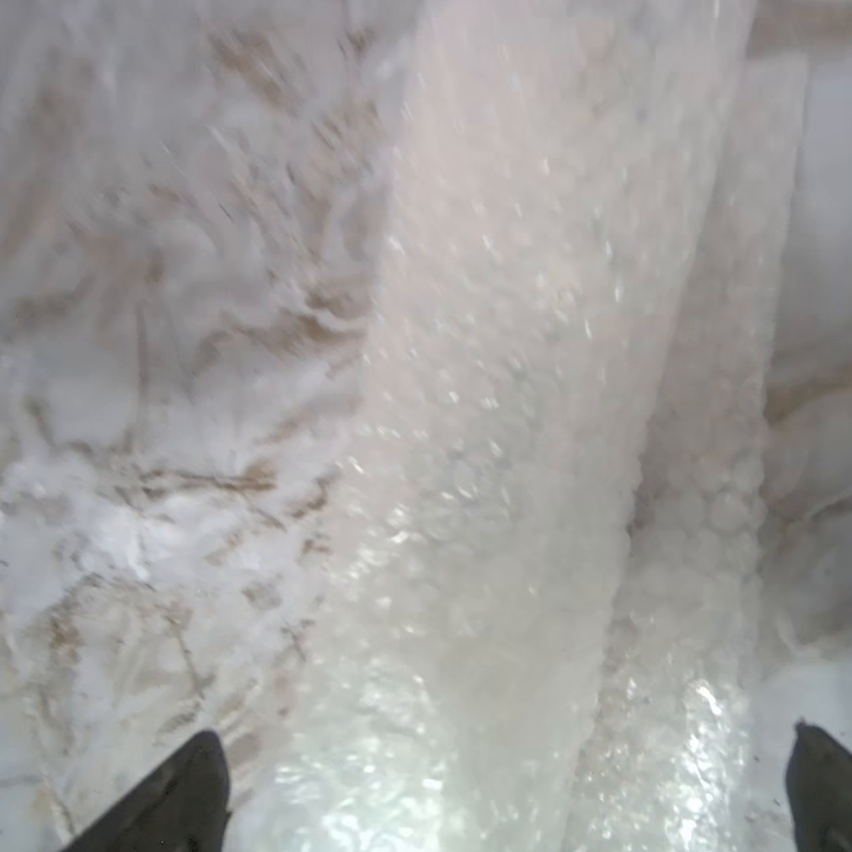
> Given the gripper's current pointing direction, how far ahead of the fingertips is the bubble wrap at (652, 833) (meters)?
0.036 m.
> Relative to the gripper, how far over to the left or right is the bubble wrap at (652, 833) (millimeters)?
Right: 40 mm.
